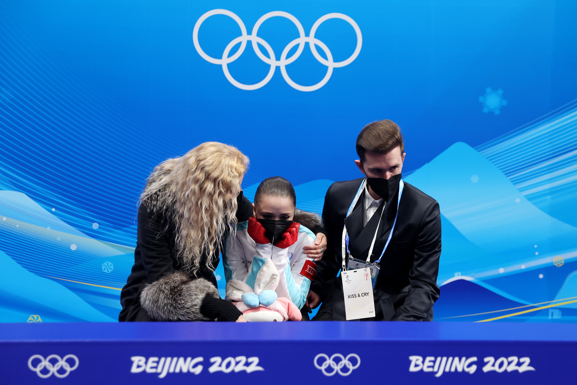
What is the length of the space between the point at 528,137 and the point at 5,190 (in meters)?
5.06

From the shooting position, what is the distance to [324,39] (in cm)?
381

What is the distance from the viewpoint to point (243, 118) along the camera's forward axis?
389cm

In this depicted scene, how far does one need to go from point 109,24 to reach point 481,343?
407 centimetres

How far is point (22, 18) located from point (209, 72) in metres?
1.81

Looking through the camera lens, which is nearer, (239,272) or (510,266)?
(239,272)

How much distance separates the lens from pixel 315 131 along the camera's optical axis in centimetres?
392

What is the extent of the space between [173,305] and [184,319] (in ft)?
0.30

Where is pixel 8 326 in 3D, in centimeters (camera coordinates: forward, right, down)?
(100, -71, 34)

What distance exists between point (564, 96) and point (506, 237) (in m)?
1.52

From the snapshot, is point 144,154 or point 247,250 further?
point 144,154

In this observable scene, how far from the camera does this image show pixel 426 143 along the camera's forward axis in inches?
155

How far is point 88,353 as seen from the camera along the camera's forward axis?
89 centimetres

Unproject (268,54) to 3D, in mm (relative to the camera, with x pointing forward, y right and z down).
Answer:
(3818, -195, -1329)

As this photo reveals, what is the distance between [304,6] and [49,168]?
288cm

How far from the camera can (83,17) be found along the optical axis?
3756 millimetres

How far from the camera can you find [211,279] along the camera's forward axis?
2.32 metres

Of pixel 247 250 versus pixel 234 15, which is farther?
pixel 234 15

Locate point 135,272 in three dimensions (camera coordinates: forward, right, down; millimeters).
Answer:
(2400, -927, 481)

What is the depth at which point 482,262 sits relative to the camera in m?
3.87

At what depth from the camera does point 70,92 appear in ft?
12.4
